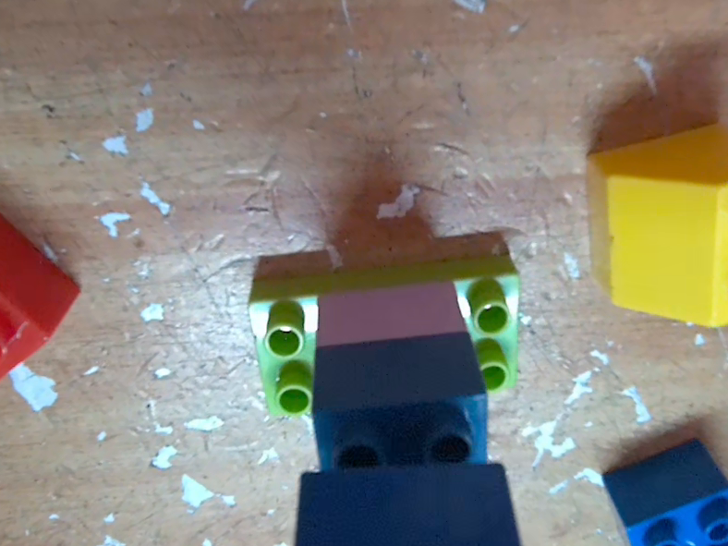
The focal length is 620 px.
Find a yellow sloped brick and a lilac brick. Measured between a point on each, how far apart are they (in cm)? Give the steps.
Yellow sloped brick: at (685, 224), depth ≈ 12.7 cm
Lilac brick: at (387, 317), depth ≈ 13.2 cm
Difference in the image plane ≈ 6.3 cm
Depth difference = 13.2 − 12.7 = 0.5 cm
Straight-line distance = √(difference in the image plane² + depth difference²) = √(6.3² + 0.5²) = 6.3 cm
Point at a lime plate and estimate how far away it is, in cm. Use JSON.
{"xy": [285, 342], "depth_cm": 14.4}
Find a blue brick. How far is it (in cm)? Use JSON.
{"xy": [401, 416], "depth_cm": 10.9}
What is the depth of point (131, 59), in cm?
12.4
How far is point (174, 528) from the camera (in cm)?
18.4
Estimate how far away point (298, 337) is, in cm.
14.3
